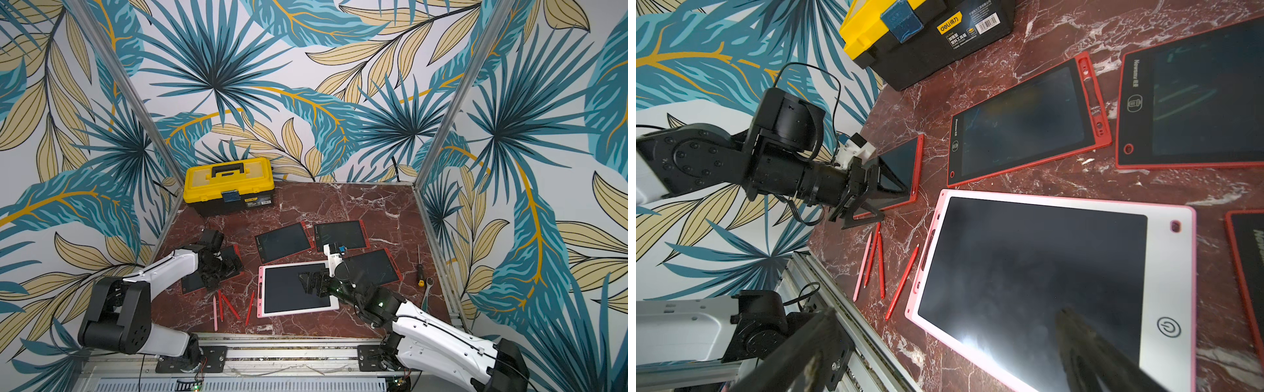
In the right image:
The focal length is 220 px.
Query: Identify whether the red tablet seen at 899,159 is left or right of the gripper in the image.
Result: Left for the red tablet seen at 899,159.
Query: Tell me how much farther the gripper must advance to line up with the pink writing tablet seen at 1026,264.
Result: Approximately 12.5 centimeters.
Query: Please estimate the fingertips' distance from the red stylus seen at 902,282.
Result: Around 27.3 centimeters, I'd say.
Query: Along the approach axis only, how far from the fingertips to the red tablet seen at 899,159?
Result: 39.7 centimeters ahead.
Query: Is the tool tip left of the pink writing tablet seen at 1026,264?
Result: yep
